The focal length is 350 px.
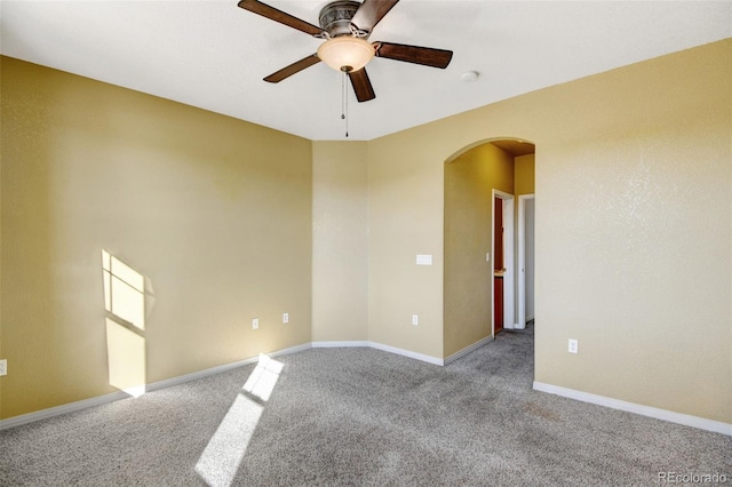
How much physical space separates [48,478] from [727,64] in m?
5.05

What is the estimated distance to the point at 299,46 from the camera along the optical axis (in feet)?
8.10

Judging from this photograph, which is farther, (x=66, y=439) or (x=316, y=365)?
(x=316, y=365)

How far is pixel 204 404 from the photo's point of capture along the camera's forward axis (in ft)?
9.63

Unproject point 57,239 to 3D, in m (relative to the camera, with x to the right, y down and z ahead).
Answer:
(-2.43, -0.03, 2.74)

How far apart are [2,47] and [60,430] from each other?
2755mm

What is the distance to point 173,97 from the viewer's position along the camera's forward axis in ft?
10.8

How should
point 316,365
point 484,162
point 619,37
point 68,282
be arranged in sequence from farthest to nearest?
point 484,162, point 316,365, point 68,282, point 619,37

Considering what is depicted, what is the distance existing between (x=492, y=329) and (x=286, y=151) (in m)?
3.68

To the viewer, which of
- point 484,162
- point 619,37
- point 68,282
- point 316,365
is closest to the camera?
point 619,37

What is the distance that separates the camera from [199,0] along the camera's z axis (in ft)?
6.52

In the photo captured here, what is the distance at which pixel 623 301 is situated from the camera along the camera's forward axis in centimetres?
277

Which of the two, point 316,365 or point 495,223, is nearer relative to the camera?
point 316,365

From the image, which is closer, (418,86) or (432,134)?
(418,86)

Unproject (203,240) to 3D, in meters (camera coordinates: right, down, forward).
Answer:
(-1.67, -0.03, 3.55)

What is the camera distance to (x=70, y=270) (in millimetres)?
2789

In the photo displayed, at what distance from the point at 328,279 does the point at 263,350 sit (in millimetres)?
1169

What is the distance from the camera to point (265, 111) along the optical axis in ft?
11.9

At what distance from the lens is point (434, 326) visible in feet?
13.0

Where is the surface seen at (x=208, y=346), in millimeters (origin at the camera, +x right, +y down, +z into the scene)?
(-1623, 1068, 3588)

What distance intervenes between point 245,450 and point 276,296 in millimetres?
2065

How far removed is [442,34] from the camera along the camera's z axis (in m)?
2.32

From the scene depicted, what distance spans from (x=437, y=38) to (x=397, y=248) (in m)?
2.43
